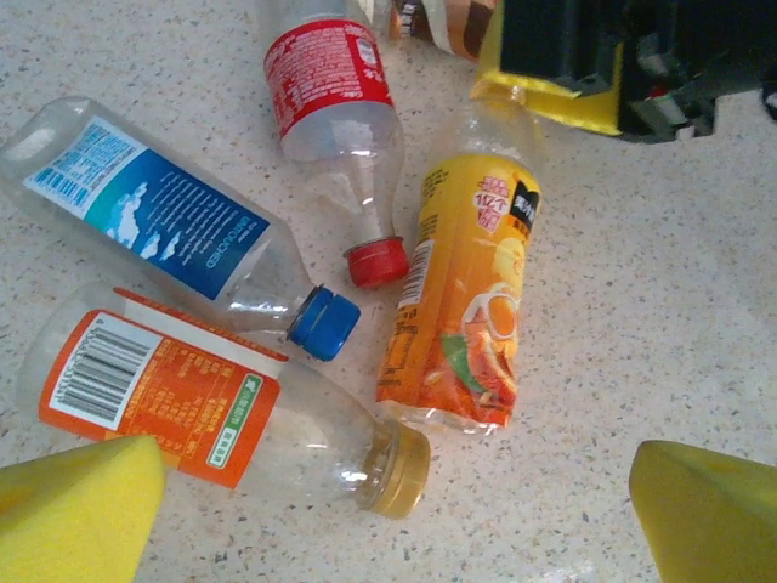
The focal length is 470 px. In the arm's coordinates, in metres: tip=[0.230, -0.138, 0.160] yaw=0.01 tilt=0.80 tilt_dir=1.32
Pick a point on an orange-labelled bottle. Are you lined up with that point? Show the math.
Orange-labelled bottle: at (220, 414)
Spot straight below the gripper: (329, 449)
Offset right in the image ≈ -0.043 m
Offset up in the image ≈ 0.012 m
Image right, in the arm's axes = (cos(yaw), sin(yaw)) = (cos(0.01), sin(0.01)) = (1.000, 0.010)
Image up, in the arm's axes = (-sin(yaw), cos(yaw)) = (-0.010, 1.000)
Move = offset right * image right + offset up * image up = -0.043 * (1.000, 0.010) + 0.012 * (-0.010, 1.000) = (-0.043, 0.012) m
New position = tip + move = (0.230, -0.138) + (-0.043, 0.012) = (0.187, -0.126) m
Distance to move = sqrt((-0.043)^2 + 0.012^2) = 0.045 m
Lined up (within 0.02 m)? 0.045 >= 0.02, so no
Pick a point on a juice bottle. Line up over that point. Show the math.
Juice bottle: at (468, 305)
Spot straight below the gripper: (329, 449)
Offset right in the image ≈ 0.055 m
Offset up in the image ≈ 0.059 m
Image right, in the arm's axes = (cos(yaw), sin(yaw)) = (cos(0.01), sin(0.01)) = (1.000, 0.010)
Image up, in the arm's axes = (-sin(yaw), cos(yaw)) = (-0.010, 1.000)
Move = offset right * image right + offset up * image up = 0.055 * (1.000, 0.010) + 0.059 * (-0.010, 1.000) = (0.054, 0.060) m
New position = tip + move = (0.230, -0.138) + (0.054, 0.060) = (0.284, -0.078) m
Distance to move = sqrt(0.054^2 + 0.060^2) = 0.081 m
Lined up already (within 0.02 m)? 0.081 >= 0.02, so no
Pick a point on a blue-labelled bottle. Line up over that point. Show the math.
Blue-labelled bottle: at (159, 213)
Spot straight below the gripper: (329, 449)
Offset right in the image ≈ -0.074 m
Offset up in the image ≈ 0.092 m
Image right, in the arm's axes = (cos(yaw), sin(yaw)) = (cos(0.01), sin(0.01)) = (1.000, 0.010)
Image up, in the arm's axes = (-sin(yaw), cos(yaw)) = (-0.010, 1.000)
Move = offset right * image right + offset up * image up = -0.074 * (1.000, 0.010) + 0.092 * (-0.010, 1.000) = (-0.075, 0.091) m
New position = tip + move = (0.230, -0.138) + (-0.075, 0.091) = (0.155, -0.047) m
Distance to move = sqrt((-0.075)^2 + 0.091^2) = 0.118 m
Lined up already (within 0.02 m)? 0.118 >= 0.02, so no
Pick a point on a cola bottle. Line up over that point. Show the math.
Cola bottle: at (334, 98)
Spot straight below the gripper: (329, 449)
Offset right in the image ≈ -0.006 m
Offset up in the image ≈ 0.157 m
Image right, in the arm's axes = (cos(yaw), sin(yaw)) = (cos(0.01), sin(0.01)) = (1.000, 0.010)
Image up, in the arm's axes = (-sin(yaw), cos(yaw)) = (-0.010, 1.000)
Move = offset right * image right + offset up * image up = -0.006 * (1.000, 0.010) + 0.157 * (-0.010, 1.000) = (-0.008, 0.157) m
New position = tip + move = (0.230, -0.138) + (-0.008, 0.157) = (0.222, 0.019) m
Distance to move = sqrt((-0.008)^2 + 0.157^2) = 0.157 m
Lined up already (within 0.02 m)? 0.157 >= 0.02, so no
